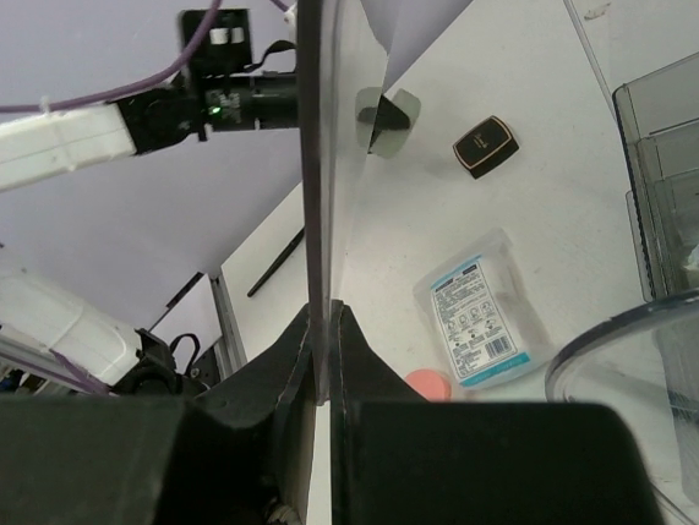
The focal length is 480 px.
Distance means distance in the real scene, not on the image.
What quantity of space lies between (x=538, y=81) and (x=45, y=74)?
26.12 inches

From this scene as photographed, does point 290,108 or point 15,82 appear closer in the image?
point 290,108

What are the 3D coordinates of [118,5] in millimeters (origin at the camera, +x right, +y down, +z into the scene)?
(-319, -354, 651)

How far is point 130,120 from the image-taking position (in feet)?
1.468

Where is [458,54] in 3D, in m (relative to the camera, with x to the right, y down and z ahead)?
(0.170, -0.326, 0.746)

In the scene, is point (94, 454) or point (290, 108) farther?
point (290, 108)

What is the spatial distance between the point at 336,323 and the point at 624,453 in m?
0.091

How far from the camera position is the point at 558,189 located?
0.491m

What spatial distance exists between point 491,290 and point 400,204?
0.243 m

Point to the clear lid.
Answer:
[313, 145]

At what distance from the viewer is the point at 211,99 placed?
47.2 cm

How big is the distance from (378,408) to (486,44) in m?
0.782

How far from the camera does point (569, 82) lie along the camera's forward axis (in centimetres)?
55.8

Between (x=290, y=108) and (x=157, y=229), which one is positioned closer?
(x=290, y=108)

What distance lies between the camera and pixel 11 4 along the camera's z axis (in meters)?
0.606

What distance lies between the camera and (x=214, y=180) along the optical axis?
32.84 inches

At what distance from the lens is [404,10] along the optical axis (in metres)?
0.799

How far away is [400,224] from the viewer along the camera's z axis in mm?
621
